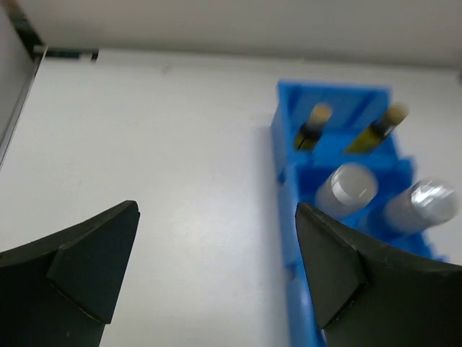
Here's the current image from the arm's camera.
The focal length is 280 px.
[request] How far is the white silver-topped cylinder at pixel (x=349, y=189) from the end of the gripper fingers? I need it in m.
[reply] 0.259 m
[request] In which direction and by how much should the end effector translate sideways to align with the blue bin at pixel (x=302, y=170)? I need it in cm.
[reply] Right: 12.0 cm
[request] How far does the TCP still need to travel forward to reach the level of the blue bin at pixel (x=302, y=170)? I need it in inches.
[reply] 7.8 in
